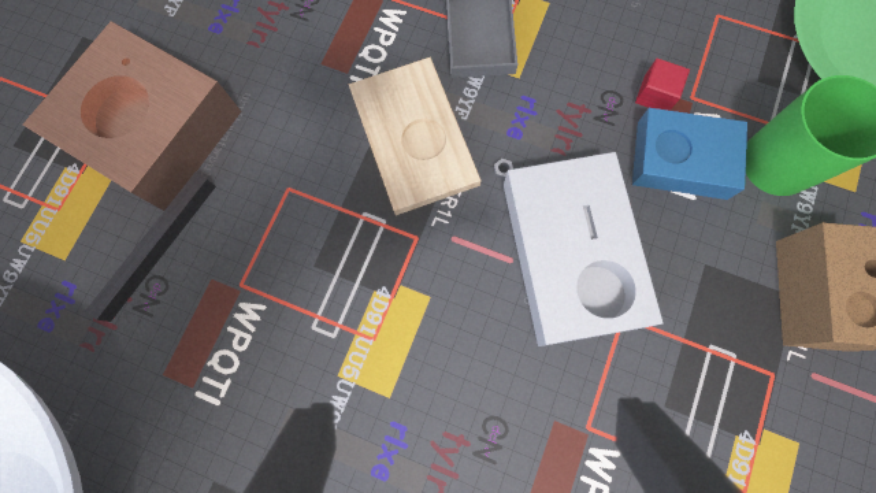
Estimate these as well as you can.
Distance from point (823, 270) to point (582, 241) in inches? 6
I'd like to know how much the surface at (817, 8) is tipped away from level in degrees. 24
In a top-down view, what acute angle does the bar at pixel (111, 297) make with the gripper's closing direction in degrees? 56
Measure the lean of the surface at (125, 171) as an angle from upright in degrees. 90
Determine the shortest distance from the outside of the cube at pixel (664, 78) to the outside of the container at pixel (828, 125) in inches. 2
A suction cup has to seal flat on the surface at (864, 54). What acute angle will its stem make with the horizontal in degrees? 90
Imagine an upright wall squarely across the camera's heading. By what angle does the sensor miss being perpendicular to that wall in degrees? 14
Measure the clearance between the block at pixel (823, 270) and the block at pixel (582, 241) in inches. 4
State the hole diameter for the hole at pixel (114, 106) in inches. 2
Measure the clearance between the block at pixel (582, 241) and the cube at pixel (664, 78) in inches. 2
